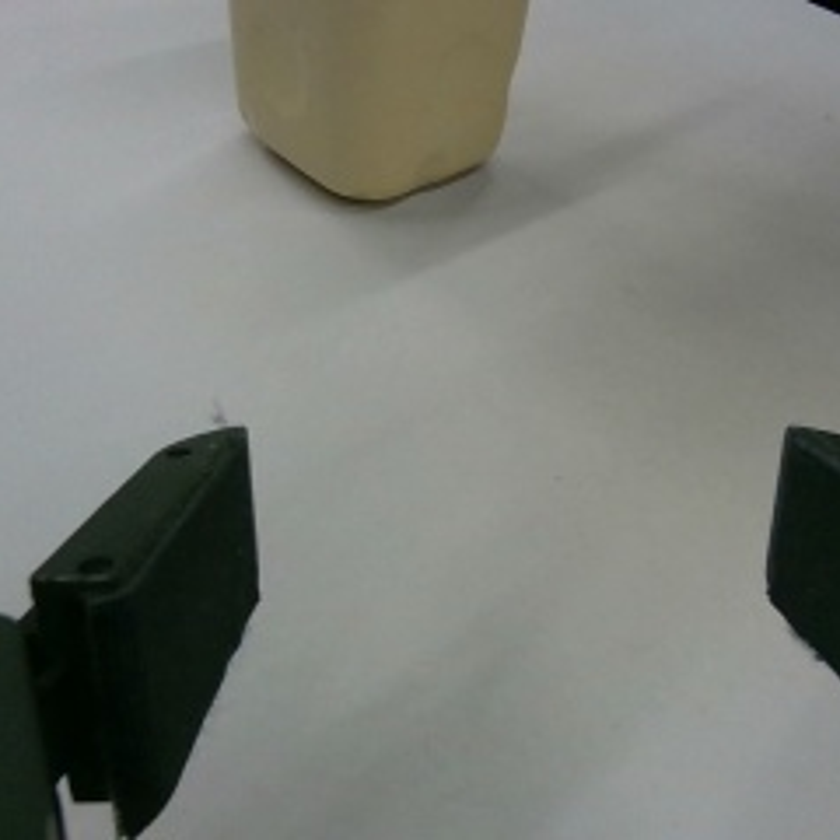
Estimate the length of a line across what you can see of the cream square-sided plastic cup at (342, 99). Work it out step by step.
Real size: about 9.6 cm
Edges: (239, 99), (505, 99)
Size in pixels = 505 - 239 = 266 px
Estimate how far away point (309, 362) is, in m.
0.223
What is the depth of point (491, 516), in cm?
19.5
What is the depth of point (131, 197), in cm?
26.7
